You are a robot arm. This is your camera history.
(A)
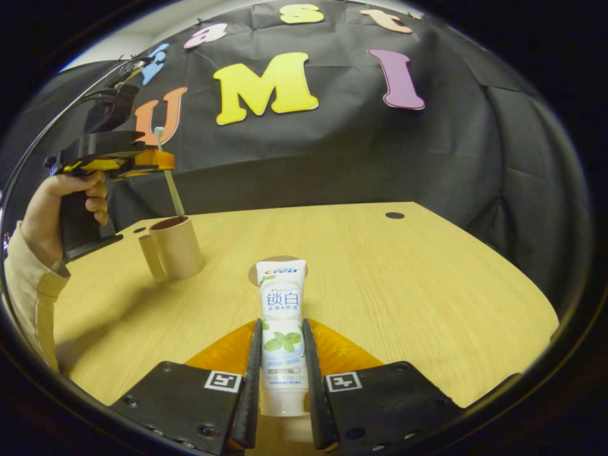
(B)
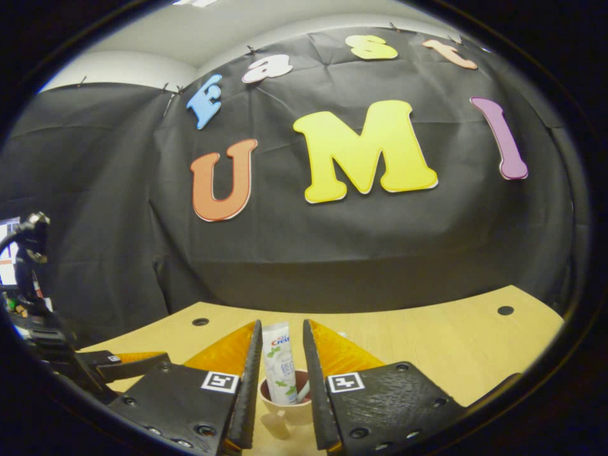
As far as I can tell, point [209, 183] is 63.1 cm from the camera.
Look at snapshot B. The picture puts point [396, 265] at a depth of 43.2 cm.
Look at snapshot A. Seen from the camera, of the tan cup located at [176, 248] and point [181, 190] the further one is point [181, 190].
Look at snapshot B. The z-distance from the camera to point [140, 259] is 70.7 cm.
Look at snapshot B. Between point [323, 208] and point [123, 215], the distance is 89.0 cm.
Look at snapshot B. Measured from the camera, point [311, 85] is 53.6 cm away.
